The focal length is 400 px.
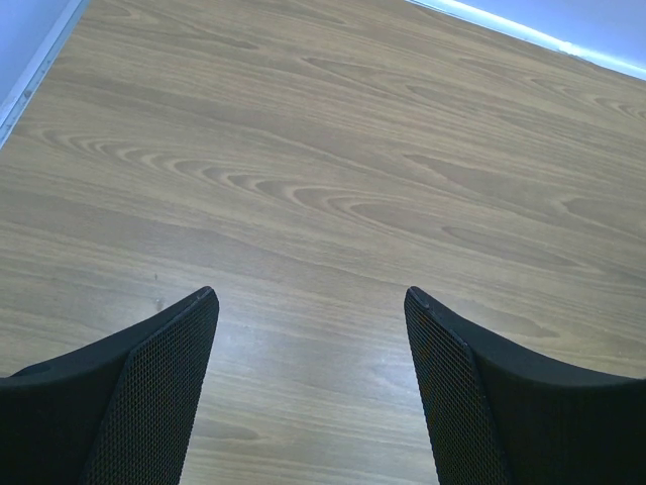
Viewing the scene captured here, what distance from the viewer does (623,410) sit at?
4.4 cm

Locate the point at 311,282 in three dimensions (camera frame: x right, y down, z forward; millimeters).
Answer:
(-13, 31, 352)

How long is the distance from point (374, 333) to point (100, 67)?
36.9cm

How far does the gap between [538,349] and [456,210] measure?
0.505 feet

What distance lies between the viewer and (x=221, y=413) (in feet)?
0.99

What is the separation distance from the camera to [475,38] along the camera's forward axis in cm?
50.3

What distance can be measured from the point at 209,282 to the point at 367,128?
22.9 centimetres

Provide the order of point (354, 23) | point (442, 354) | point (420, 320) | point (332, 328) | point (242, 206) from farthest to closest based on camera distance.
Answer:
point (354, 23), point (242, 206), point (332, 328), point (420, 320), point (442, 354)

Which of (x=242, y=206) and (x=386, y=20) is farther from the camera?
(x=386, y=20)

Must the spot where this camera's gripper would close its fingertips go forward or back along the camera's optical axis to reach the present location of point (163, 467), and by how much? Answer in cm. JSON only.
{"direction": "back", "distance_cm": 4.8}

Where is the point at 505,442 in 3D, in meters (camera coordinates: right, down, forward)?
(0.031, 0.034, 0.068)

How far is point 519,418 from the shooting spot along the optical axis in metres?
0.06

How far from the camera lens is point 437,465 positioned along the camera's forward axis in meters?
0.11

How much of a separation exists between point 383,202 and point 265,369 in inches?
7.56

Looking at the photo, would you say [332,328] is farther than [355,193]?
No

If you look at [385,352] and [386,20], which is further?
[386,20]

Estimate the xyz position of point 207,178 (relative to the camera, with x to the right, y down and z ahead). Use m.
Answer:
(-0.110, -0.064, 0.367)

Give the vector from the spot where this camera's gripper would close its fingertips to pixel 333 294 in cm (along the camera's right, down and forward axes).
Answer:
(1.3, 2.3, 20.3)

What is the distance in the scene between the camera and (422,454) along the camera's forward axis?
12.60 inches

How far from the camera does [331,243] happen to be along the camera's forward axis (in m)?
0.37

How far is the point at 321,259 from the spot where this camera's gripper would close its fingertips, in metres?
0.21

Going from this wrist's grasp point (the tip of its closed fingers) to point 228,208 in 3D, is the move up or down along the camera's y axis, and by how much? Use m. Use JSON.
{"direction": "up", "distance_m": 0.054}

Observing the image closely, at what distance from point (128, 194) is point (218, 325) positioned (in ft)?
0.47

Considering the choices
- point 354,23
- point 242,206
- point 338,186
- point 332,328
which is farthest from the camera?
point 354,23

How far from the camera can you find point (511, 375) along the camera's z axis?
0.07 meters

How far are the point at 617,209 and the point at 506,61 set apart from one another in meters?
0.23

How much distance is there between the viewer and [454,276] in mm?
381
